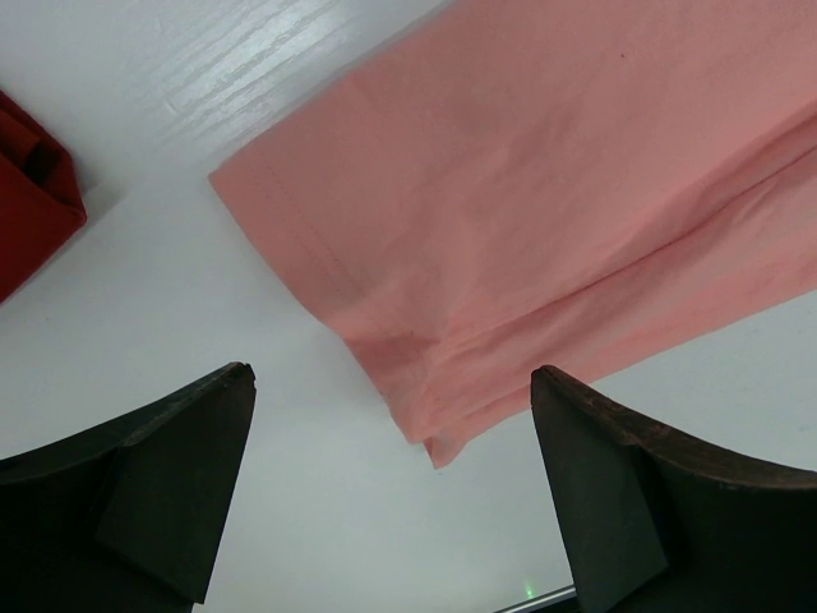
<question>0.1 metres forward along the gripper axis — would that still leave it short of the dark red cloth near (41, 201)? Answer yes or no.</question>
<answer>no</answer>
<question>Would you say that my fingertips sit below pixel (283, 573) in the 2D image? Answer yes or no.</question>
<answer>no</answer>
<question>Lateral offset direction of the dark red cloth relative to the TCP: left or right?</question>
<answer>left</answer>
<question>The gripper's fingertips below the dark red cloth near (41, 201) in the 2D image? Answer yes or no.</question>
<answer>yes</answer>
